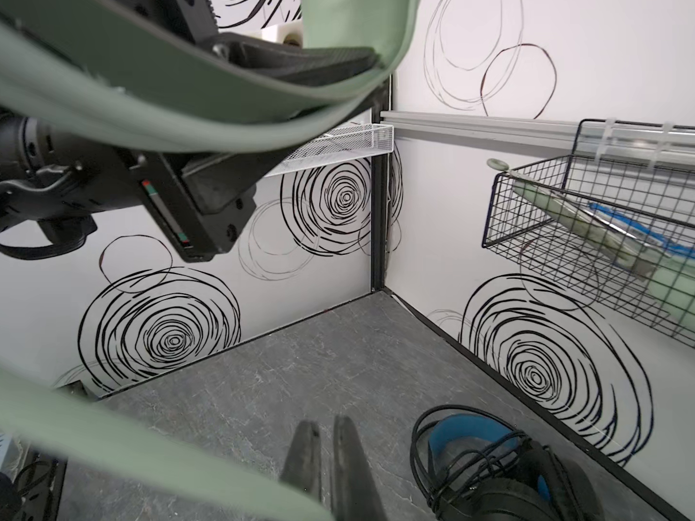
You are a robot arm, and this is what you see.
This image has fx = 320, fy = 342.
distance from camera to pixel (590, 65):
42.9 centimeters
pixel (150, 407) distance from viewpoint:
57.5 centimeters
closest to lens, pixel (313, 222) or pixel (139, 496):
Pixel (139, 496)
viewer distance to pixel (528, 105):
50.9 centimeters
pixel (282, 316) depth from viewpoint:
82.9 centimeters
